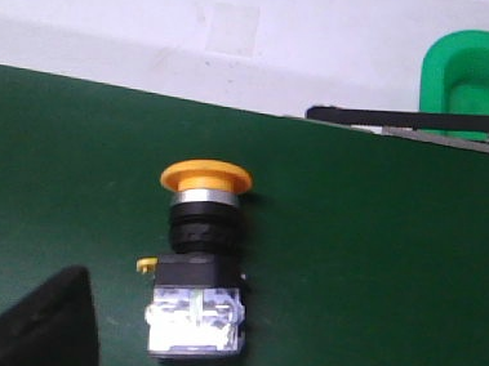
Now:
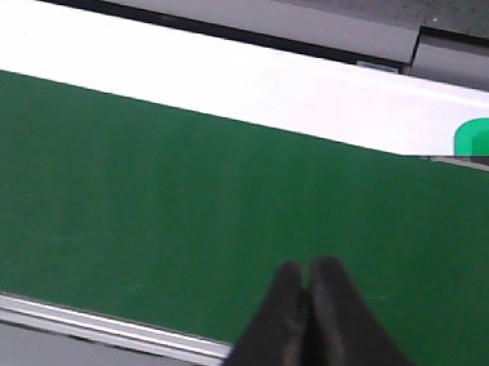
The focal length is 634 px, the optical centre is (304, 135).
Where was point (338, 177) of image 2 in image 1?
[260, 168]
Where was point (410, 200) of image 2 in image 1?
[349, 196]
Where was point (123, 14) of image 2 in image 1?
out of view
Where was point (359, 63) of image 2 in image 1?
out of view
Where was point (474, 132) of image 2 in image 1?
[449, 53]
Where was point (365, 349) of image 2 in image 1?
on the gripper
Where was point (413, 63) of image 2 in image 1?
out of view
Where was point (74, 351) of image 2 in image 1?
out of view
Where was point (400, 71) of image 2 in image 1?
out of view
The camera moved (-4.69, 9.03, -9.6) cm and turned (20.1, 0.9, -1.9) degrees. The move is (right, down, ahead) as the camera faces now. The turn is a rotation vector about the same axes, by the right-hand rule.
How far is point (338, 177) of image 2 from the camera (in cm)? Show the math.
In image 1: (260, 168)
Lens distortion: small
Without the rotation = (260, 168) rotated by (-20.1, -0.9, 1.9) degrees = (241, 403)
Shift in y = 403 - 177 = 226 px
Pixels from centre = 403 - 135 = 268 px
Depth = (focal length * move down - pixels from centre * move ahead) / shift = (634 * 9.03 - 268 * (-9.6)) / 226 = (5725.02 - (-2572.8)) / 226 = 8297.82 / 226 = 36.7 cm
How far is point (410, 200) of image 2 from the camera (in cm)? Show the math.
In image 1: (349, 196)
Lens distortion: small
Without the rotation = (349, 196) rotated by (-20.1, -0.9, 1.9) degrees = (337, 440)
Shift in y = 440 - 200 = 240 px
Pixels from centre = 440 - 135 = 305 px
Depth = (focal length * move down - pixels from centre * move ahead) / shift = (634 * 9.03 - 305 * (-9.6)) / 240 = (5725.02 - (-2928)) / 240 = 8653.02 / 240 = 36.1 cm
